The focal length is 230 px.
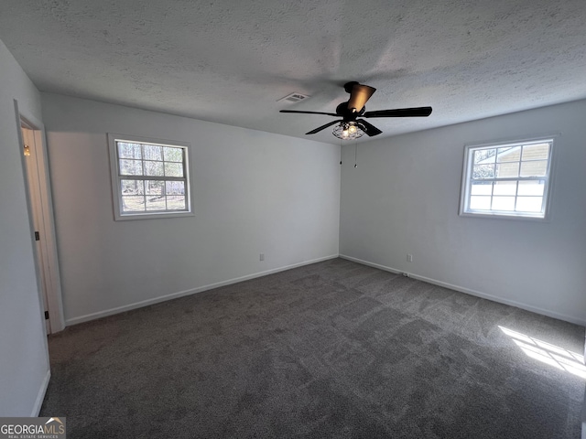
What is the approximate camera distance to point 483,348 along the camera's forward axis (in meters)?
2.30

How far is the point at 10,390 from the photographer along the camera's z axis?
50.5 inches

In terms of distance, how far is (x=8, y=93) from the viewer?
160 centimetres

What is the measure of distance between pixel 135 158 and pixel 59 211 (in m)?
1.00

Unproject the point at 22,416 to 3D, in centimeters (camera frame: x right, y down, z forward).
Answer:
(-164, 120, 140)

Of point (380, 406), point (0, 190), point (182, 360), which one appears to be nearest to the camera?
point (0, 190)

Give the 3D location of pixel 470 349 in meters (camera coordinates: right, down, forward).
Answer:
(1.76, 1.30, 2.29)

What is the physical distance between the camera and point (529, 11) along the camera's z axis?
4.31 feet

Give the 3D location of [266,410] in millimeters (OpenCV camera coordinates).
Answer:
(-187, 1365, 1649)

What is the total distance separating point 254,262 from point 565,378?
378 cm

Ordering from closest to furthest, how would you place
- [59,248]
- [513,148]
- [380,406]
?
[380,406] < [59,248] < [513,148]

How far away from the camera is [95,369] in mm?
2023

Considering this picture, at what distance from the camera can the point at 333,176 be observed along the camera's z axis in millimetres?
5223

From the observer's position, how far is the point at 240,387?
1849 mm

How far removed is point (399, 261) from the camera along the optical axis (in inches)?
172

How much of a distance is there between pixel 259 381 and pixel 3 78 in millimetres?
2834

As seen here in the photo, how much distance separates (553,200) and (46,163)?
5.77 m

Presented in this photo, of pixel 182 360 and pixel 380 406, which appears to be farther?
pixel 182 360

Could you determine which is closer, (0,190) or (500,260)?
(0,190)

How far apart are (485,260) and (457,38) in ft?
10.1

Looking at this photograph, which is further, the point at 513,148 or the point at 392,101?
the point at 513,148

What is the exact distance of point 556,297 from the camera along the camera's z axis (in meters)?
2.83

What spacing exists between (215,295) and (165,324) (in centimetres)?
82
